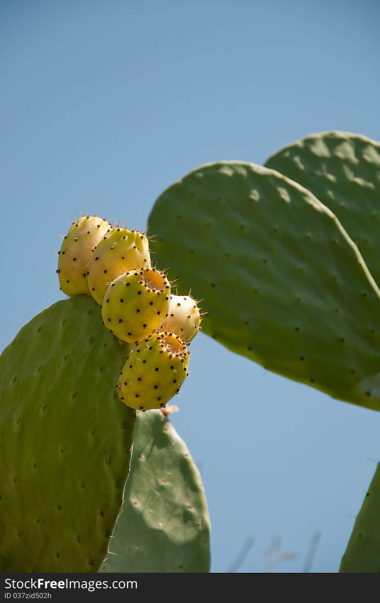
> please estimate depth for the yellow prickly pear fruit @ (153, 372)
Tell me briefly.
Roughly 77.9cm.
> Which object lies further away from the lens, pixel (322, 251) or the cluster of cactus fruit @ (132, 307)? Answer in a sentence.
Pixel (322, 251) is the farther one.
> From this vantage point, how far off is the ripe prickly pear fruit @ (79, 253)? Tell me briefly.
About 87.1cm from the camera.
